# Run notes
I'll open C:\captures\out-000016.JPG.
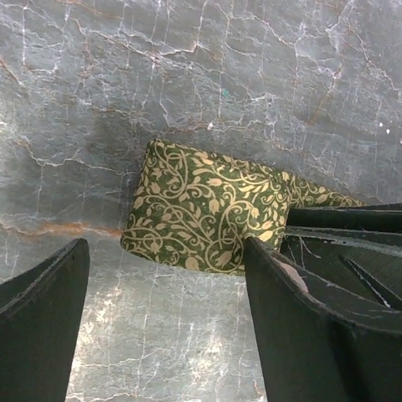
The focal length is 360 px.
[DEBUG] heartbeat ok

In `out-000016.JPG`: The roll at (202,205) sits 2 centimetres from the gripper's fingertips.
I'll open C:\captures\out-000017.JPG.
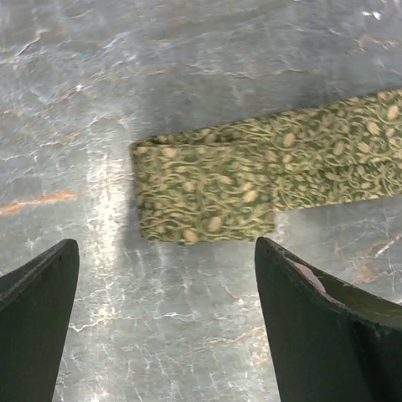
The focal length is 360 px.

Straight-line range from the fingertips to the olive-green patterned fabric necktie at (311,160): 11 centimetres.
